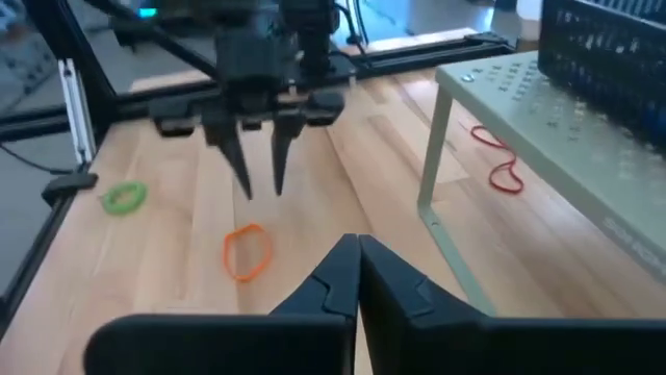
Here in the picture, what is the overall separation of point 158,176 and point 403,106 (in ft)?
1.205

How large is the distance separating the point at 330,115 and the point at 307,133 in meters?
0.134

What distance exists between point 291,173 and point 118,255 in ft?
0.675

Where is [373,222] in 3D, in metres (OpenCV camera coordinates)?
(0.045, 0.034, 0.349)

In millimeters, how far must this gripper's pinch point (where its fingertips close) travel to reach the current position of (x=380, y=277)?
34

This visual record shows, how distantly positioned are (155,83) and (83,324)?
1.656 ft

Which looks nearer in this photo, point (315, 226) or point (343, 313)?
point (343, 313)

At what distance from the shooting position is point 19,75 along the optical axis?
3.065m

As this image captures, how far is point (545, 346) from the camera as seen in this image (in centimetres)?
3.4

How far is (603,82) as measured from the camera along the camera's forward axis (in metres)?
0.183

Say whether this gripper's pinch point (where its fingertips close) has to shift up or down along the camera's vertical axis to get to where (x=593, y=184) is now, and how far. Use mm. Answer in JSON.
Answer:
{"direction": "up", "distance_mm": 21}

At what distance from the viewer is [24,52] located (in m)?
3.185

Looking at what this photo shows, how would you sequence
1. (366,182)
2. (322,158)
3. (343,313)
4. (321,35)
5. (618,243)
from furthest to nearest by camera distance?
(321,35) → (322,158) → (366,182) → (618,243) → (343,313)

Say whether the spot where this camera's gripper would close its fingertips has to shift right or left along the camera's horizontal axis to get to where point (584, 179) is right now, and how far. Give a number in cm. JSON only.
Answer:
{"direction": "right", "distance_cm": 10.5}

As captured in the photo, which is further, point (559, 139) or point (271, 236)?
point (271, 236)

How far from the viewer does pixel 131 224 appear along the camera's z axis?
1.218 feet

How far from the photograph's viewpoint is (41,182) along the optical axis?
45.1 centimetres

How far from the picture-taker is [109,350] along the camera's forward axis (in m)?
0.034

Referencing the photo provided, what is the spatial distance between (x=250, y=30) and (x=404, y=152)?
243mm

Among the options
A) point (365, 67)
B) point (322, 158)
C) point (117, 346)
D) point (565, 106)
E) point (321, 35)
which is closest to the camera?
point (117, 346)

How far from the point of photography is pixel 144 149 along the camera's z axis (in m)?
0.487

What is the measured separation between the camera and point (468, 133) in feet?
1.509

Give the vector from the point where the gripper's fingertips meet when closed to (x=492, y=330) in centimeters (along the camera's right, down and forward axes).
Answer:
(0.6, -0.4, -7.5)

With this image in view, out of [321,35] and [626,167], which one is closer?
[626,167]

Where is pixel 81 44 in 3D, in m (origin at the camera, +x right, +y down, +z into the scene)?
(-0.361, -0.211, 0.486)

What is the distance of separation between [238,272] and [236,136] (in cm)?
12.6

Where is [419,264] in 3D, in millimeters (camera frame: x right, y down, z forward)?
(82, 68, 306)
